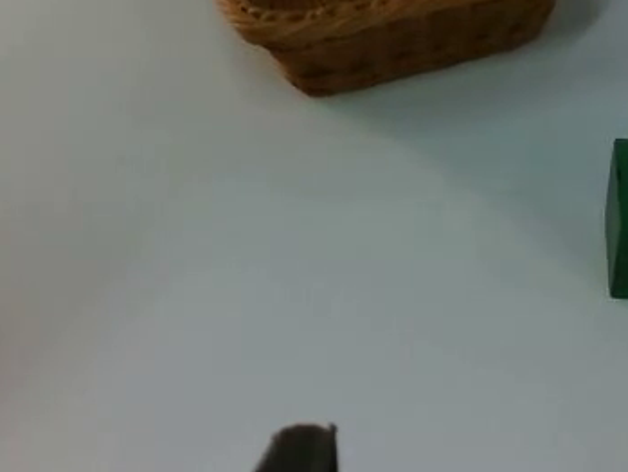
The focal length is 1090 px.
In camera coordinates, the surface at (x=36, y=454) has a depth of 45 centimeters.
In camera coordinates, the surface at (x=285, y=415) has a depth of 44 centimeters.
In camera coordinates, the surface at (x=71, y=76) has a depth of 59 centimeters.
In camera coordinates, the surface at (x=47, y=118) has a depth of 57 centimeters.
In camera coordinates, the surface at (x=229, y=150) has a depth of 54 centimeters.
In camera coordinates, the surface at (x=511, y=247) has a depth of 49 centimeters.
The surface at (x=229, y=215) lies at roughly 51 centimeters from the camera.
